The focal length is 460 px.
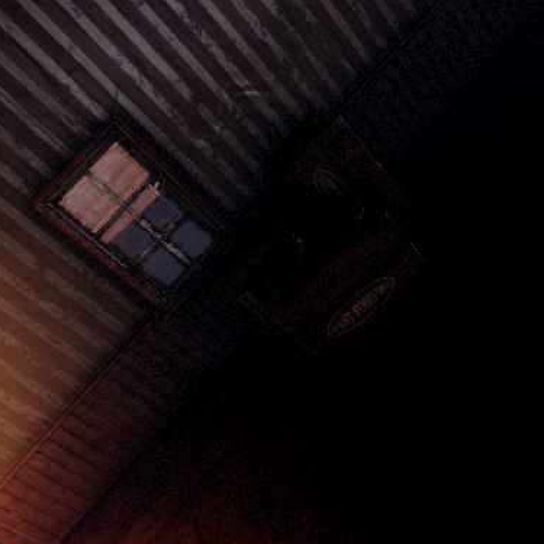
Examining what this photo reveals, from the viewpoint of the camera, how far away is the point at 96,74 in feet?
12.5

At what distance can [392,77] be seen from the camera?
4.76m

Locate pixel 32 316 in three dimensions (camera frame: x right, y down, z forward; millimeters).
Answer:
(-2127, 398, 3991)

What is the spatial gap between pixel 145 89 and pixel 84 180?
11094 mm

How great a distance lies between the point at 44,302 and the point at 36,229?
0.64 meters

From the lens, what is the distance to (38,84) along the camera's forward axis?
3667 mm

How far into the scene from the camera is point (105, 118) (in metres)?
3.90

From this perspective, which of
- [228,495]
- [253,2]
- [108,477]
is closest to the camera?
[228,495]

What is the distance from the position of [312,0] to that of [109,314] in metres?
3.46

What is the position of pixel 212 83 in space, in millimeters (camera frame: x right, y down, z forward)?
(-547, -1693, 4163)

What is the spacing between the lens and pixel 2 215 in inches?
148

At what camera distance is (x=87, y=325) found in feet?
13.7

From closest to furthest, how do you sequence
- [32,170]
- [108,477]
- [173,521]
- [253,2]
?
[173,521] < [32,170] < [253,2] < [108,477]

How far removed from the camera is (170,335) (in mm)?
4449

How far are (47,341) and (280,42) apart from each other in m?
3.47

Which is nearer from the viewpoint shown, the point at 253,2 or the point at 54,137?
the point at 54,137

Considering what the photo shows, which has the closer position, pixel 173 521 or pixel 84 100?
pixel 173 521

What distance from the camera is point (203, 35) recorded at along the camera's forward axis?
160 inches

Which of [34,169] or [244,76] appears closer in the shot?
[34,169]

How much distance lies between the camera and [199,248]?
15972 millimetres

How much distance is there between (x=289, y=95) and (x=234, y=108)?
0.56 meters

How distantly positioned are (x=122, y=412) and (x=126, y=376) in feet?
1.23

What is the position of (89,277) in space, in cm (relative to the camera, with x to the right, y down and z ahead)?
(-166, 5, 410)
